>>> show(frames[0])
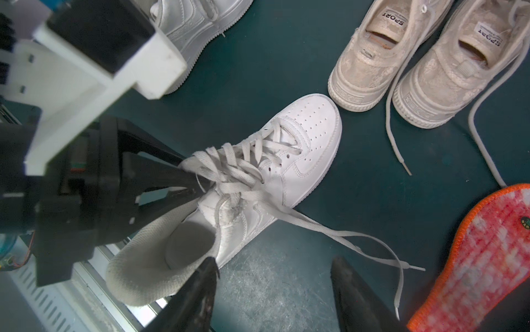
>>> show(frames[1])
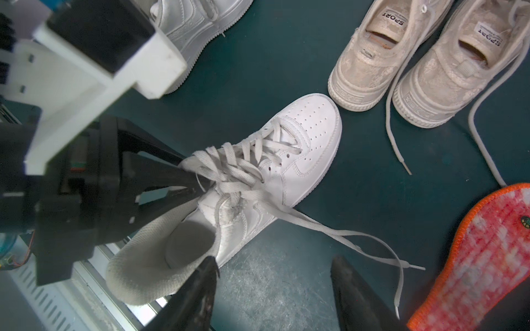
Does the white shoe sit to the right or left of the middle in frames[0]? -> Right
